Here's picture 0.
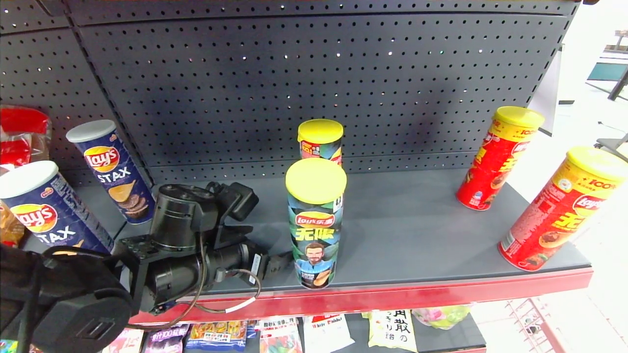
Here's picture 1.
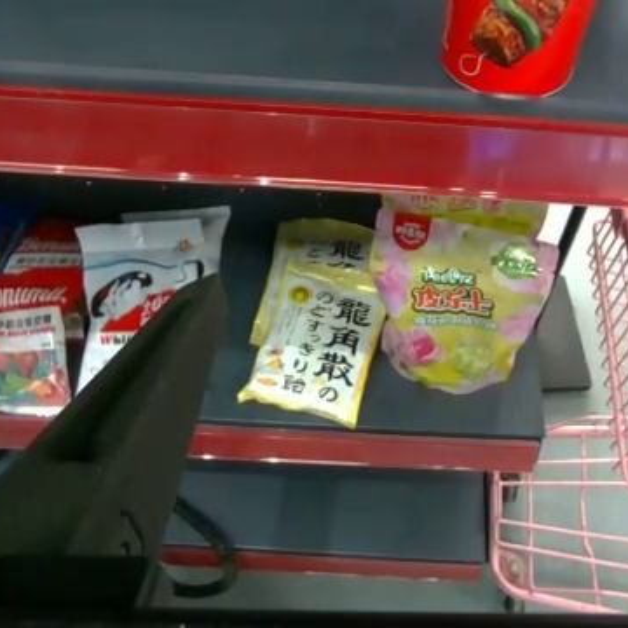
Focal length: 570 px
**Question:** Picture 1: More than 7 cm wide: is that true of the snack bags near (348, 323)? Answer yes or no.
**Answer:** yes

